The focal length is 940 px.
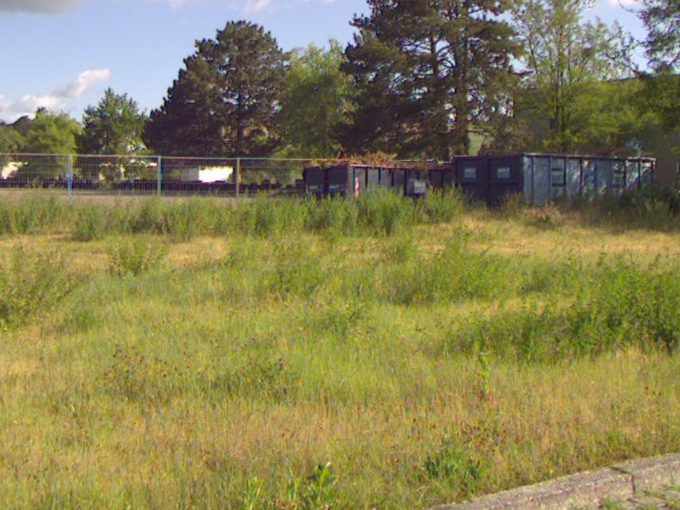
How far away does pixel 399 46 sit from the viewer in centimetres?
6647

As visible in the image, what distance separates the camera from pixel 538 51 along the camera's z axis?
2481 inches

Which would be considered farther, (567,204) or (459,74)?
(459,74)

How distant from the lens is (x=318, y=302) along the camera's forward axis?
9.34 metres

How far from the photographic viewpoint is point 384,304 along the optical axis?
9.78 m

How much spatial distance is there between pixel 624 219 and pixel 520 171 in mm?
4463

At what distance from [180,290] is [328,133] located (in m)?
57.9

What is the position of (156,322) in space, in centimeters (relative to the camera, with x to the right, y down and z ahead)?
(-162, 58, 824)

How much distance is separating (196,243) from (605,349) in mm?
10051

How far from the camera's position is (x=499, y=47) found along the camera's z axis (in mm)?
72001

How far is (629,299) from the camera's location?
27.4ft

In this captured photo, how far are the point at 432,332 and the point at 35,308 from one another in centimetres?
388

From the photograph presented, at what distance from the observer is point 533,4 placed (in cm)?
6600

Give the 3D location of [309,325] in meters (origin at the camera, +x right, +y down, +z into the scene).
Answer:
(-0.28, 0.57, 8.22)

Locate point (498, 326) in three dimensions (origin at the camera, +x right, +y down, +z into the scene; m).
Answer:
(1.15, 0.51, 7.56)

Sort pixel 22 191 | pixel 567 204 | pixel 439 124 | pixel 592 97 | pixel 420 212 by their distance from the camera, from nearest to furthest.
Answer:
1. pixel 22 191
2. pixel 420 212
3. pixel 567 204
4. pixel 592 97
5. pixel 439 124

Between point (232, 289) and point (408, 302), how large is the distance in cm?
201

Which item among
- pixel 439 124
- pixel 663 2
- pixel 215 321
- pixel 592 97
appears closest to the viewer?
pixel 215 321

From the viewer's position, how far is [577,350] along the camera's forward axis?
7.54 metres

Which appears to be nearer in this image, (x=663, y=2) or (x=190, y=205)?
(x=190, y=205)

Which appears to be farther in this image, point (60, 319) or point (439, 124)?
point (439, 124)

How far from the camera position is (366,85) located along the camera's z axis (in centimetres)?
6639

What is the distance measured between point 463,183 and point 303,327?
16.4 metres
